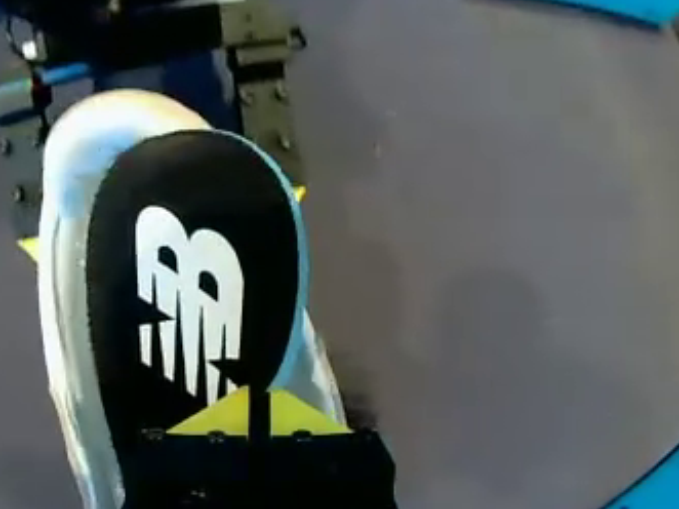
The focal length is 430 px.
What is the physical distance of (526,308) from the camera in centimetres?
24.9

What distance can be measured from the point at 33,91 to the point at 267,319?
12.3cm

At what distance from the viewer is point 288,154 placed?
16.5cm

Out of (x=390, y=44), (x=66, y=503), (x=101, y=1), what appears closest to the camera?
(x=101, y=1)

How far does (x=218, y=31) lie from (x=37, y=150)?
0.271 feet

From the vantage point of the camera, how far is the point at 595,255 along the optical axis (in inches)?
10.52

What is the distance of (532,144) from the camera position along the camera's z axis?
261 millimetres

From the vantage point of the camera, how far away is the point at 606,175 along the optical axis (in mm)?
278

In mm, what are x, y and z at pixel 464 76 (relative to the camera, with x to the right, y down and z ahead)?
(84, -111, 253)

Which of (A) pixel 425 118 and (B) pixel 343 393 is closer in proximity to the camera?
(B) pixel 343 393

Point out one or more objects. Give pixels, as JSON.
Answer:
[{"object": "insole", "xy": [193, 280]}]

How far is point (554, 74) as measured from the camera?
275 mm

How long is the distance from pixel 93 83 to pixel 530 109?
0.276 m

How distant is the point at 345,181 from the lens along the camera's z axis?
0.746 feet

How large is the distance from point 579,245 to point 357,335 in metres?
0.167

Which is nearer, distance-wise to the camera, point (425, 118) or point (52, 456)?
point (52, 456)

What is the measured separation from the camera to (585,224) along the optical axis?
267 millimetres

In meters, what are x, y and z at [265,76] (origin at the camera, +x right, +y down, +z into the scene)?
(-0.027, -0.068, 0.153)
